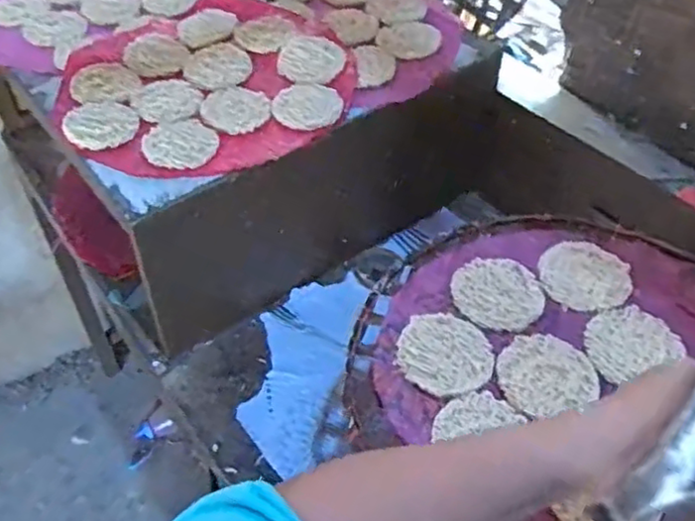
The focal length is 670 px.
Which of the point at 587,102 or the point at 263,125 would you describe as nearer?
the point at 263,125

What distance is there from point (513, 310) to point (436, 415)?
0.14 m

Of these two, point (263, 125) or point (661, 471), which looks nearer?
point (661, 471)

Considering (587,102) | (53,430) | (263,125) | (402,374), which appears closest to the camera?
(402,374)

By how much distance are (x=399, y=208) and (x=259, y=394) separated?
315mm

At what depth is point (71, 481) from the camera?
1.49 m

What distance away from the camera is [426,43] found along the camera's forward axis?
85.3cm

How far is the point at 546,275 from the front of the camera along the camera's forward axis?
2.096 ft

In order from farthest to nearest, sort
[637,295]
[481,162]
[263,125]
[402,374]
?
[481,162], [263,125], [637,295], [402,374]

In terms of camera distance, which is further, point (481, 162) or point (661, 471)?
point (481, 162)

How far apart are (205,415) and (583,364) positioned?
1.450ft

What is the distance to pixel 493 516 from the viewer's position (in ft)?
1.21

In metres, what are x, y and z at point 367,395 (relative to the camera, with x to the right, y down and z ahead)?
(0.016, 0.112, 0.559)

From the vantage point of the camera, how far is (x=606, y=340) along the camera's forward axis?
1.955ft

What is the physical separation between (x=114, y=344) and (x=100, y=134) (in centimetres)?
105.3

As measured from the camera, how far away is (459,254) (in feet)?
2.20

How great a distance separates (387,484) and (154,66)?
626 millimetres

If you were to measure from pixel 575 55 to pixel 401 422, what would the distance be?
743 mm

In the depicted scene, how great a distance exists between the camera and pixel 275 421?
0.76 meters

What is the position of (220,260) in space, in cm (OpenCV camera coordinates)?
(-14.6, -0.1, 76.0)

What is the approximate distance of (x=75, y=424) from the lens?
60.78 inches

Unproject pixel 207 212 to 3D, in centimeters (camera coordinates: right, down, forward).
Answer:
(-14.8, -5.1, 70.1)

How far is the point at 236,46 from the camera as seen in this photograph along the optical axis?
2.753 feet
